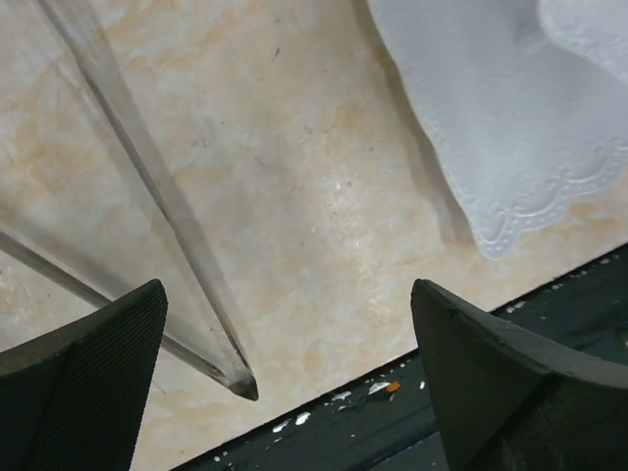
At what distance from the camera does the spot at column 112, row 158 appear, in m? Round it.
Depth: 0.25 m.

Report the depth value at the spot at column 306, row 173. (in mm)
Looks like 286 mm.

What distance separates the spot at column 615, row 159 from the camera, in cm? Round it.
I'd say 35 cm.

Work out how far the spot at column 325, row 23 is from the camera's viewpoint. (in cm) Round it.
Approximately 28 cm.

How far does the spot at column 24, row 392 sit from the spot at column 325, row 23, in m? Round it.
That's roughly 0.28 m.

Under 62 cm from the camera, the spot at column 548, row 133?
Yes

